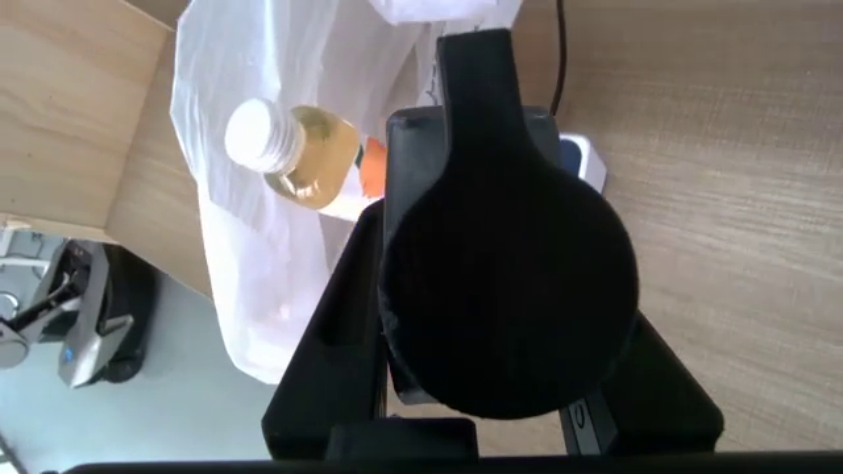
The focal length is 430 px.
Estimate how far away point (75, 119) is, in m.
0.58
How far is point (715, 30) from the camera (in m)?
0.30
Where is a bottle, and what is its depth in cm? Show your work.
Pixel: (297, 145)
Opposite edges: (227, 125), (347, 170)
Size in pixels = √((347 − 227)² + (170 − 125)²) = 128 px
Physical size ≈ 7.0 cm
Depth = focal length × physical size ÷ size in pixels = 430 × 7.0 ÷ 128 = 23.5 cm
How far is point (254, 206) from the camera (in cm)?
29.7
